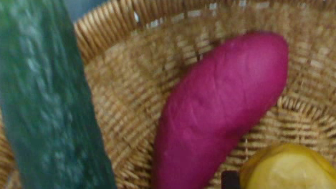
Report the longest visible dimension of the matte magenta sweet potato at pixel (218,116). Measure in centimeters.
10.6 cm

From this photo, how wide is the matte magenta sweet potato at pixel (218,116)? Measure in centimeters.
4.5 cm

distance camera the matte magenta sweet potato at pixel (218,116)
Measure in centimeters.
22.0 cm

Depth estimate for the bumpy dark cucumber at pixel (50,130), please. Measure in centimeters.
17.9 cm

